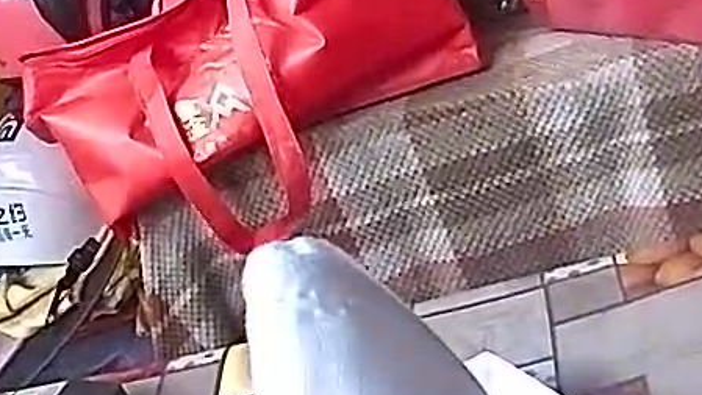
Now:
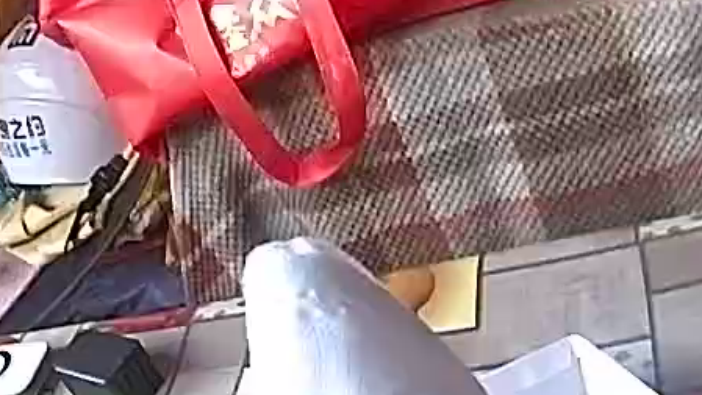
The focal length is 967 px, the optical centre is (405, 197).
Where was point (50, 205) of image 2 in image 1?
[31, 284]
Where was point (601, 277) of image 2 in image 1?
[512, 314]
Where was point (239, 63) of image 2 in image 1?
[201, 149]
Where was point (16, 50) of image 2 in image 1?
out of view
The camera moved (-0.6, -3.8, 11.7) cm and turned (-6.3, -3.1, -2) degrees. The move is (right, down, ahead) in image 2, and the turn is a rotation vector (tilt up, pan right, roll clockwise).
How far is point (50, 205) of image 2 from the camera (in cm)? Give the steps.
Match in image 1: (31, 284)
Lens distortion: too large to triangulate
Depth by eye ≈ 92.2 cm
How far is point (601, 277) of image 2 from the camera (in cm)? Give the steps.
Match in image 1: (512, 314)
Lens distortion: small
Corrected for the turn = (512, 314) rotated by (6.3, 3.1, 2) degrees = (562, 212)
Shift in y = 212 − 277 = -65 px
Pixels from centre = 212 − 197 = 15 px
Depth = (focal length × move down − pixels from centre × move ahead) / shift = (967 × (-3.8) − 15 × 11.7) / (-65) = (-3674.6 − 175.5) / (-65) = -3850.1 / (-65) = 59.2 cm
